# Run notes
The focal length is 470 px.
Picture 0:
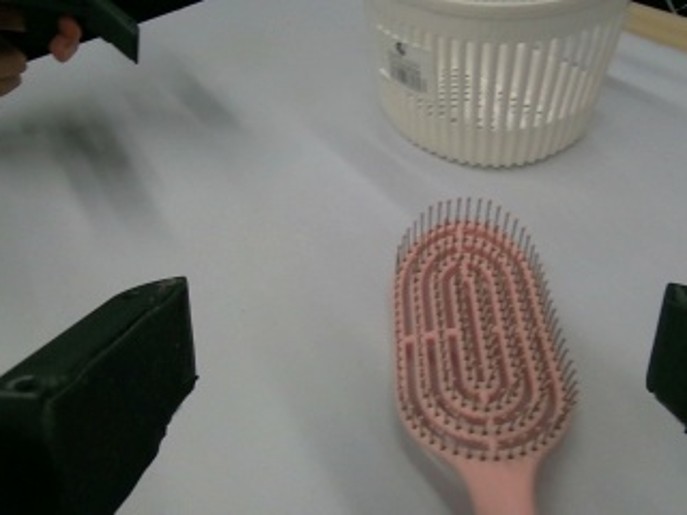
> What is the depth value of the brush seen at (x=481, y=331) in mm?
That's 203 mm.
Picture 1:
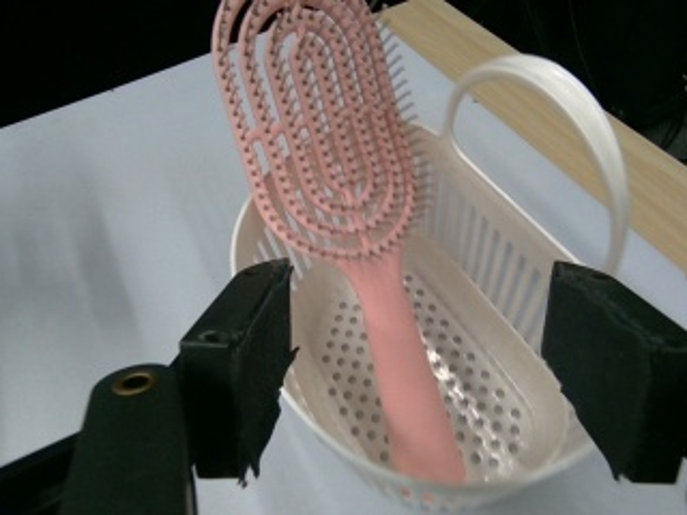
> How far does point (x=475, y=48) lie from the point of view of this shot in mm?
About 426 mm.
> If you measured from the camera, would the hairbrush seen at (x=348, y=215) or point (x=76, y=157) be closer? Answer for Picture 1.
The hairbrush seen at (x=348, y=215), it seems.
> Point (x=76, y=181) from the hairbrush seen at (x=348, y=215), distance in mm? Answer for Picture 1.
Somewhere around 284 mm.
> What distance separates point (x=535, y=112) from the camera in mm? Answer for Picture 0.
Close to 255 mm.
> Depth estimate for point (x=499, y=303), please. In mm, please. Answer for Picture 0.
Maybe 212 mm.
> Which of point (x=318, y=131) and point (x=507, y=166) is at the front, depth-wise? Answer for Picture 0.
Point (x=507, y=166) is nearer the lens.
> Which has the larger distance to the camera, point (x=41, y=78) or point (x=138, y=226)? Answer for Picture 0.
Point (x=41, y=78) is deeper.
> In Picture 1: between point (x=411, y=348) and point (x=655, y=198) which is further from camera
Farther: point (x=655, y=198)
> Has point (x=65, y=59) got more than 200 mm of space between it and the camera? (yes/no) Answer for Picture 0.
Yes.
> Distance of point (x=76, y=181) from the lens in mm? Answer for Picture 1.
Roughly 376 mm.
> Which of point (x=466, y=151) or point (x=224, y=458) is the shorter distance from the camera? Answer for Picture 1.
Closer: point (x=224, y=458)
